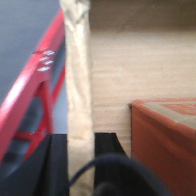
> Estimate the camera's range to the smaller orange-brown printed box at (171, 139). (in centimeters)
17.9 centimeters.
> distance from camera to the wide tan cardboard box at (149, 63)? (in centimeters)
26.8 centimeters.
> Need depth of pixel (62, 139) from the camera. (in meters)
0.104 meters.
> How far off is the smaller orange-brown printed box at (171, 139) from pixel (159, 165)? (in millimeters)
50 millimeters.
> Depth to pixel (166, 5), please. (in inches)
10.3 inches.
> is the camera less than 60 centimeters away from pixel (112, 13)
Yes.
